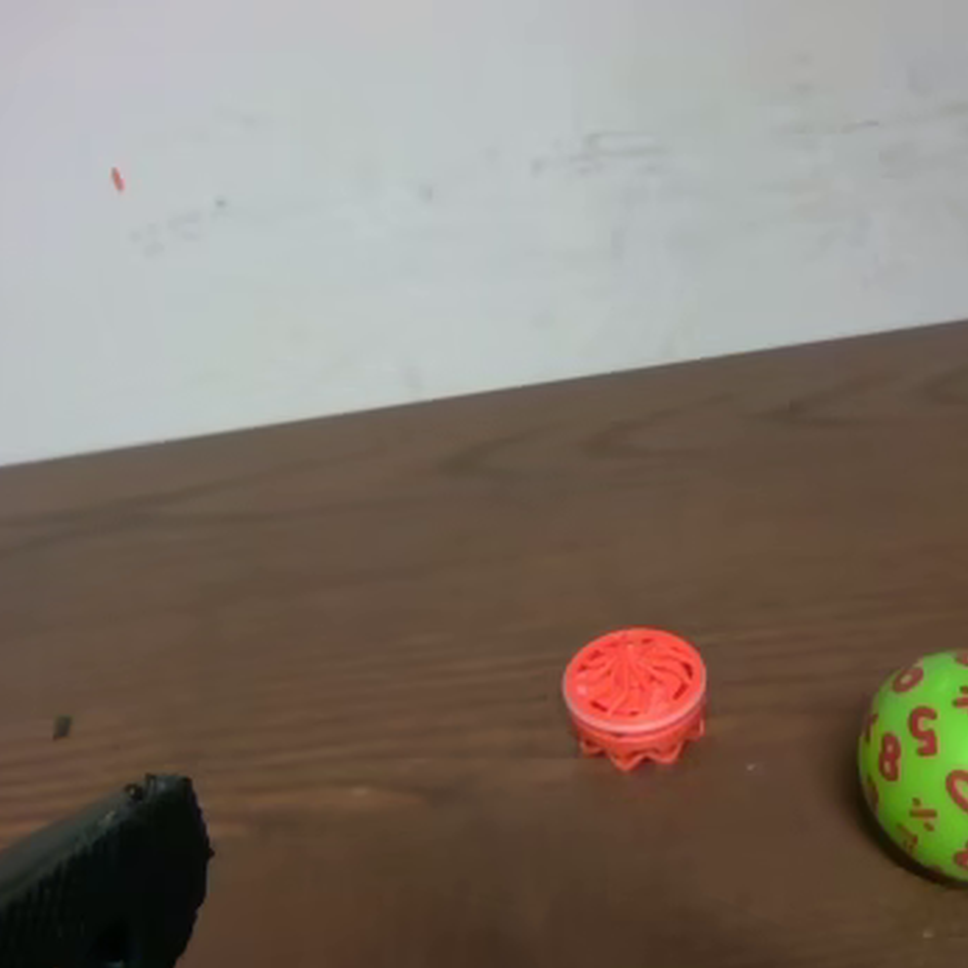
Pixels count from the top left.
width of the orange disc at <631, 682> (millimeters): 49
